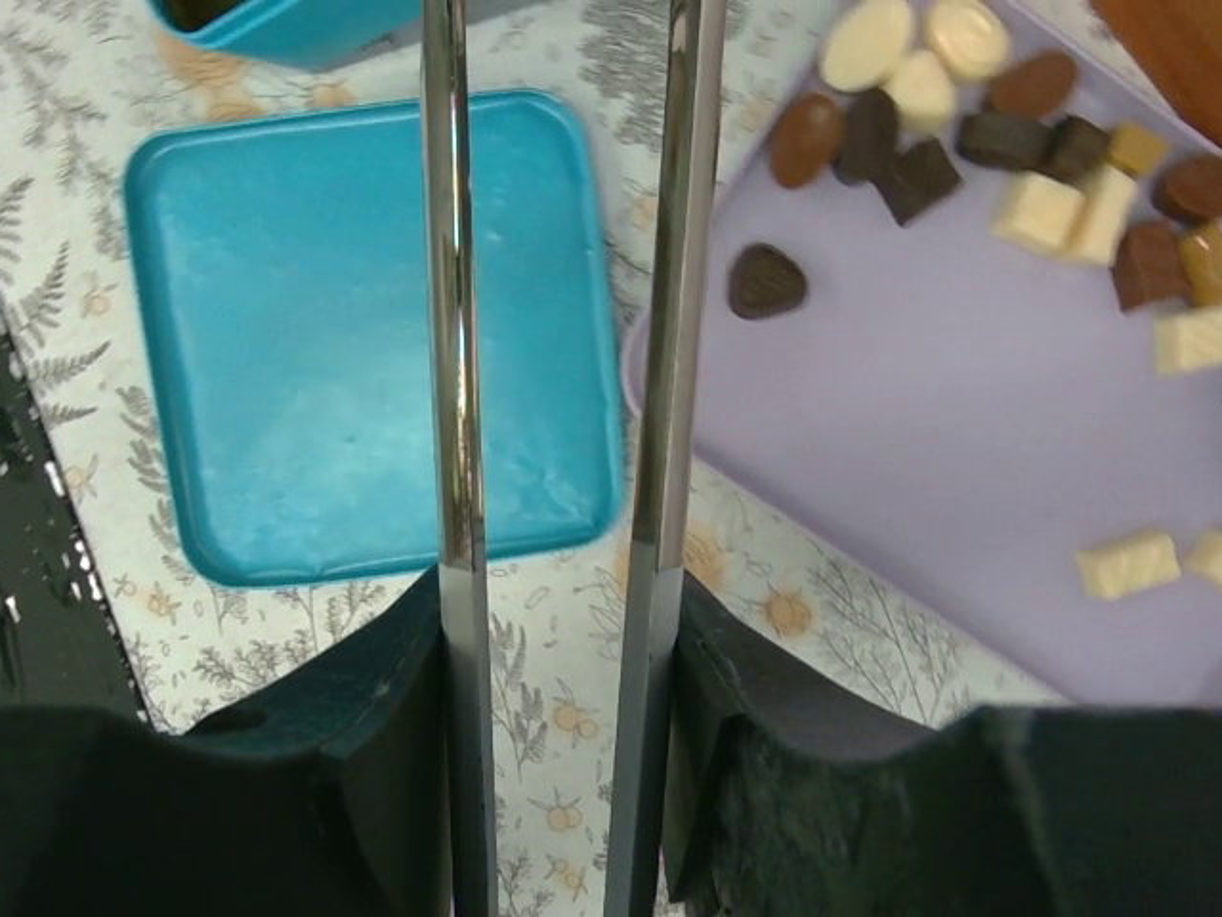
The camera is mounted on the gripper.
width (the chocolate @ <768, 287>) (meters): 0.028
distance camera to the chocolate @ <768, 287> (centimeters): 32.5
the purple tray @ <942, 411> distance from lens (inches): 13.7
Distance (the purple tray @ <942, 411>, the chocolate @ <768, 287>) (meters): 0.095
